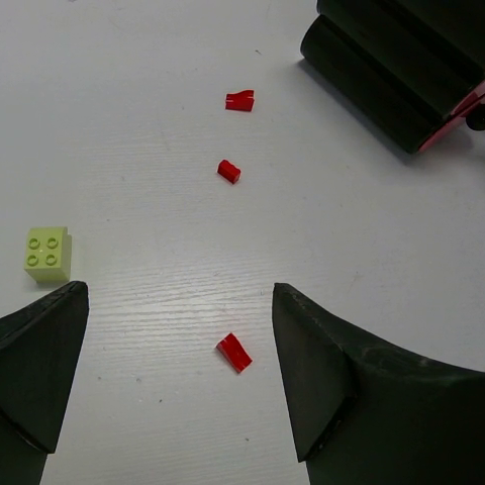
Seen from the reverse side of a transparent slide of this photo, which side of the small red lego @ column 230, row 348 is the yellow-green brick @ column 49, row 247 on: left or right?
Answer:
Right.
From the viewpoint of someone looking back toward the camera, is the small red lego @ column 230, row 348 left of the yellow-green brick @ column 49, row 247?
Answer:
Yes.
